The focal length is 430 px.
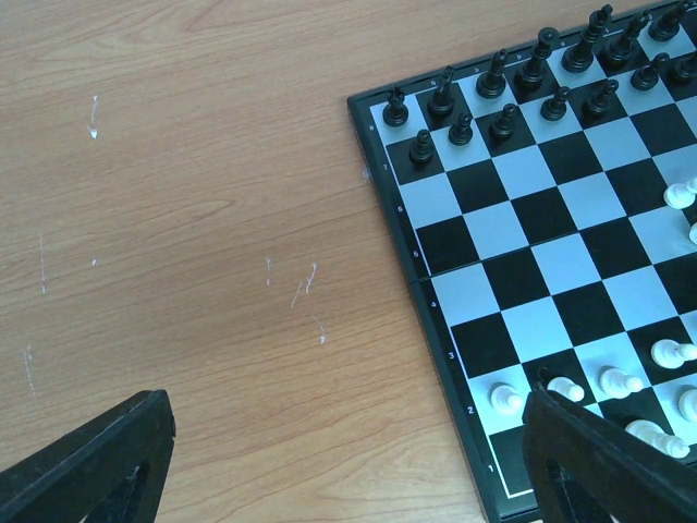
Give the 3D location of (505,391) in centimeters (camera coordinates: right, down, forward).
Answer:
(9.0, 7.2, 23.7)

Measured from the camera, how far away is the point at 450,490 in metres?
0.244

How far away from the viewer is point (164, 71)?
0.344m

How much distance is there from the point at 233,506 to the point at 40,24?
42.6 centimetres

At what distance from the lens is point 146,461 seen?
84mm

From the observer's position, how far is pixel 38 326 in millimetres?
295

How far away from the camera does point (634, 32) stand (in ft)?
0.878

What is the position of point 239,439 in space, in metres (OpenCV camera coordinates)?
(-0.065, 0.109, 0.263)

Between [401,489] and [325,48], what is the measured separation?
0.318m

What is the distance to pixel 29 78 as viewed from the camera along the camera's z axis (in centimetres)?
35.6

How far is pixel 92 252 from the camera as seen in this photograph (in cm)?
30.6

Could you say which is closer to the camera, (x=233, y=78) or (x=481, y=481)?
(x=481, y=481)

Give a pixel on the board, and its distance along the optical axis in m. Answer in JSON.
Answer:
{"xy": [545, 263], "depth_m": 0.257}

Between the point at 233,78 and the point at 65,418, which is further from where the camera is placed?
the point at 233,78

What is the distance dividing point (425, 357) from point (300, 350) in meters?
0.079

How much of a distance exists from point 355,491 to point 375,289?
0.122 meters

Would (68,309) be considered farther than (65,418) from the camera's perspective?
Yes

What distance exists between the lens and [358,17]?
1.115 ft
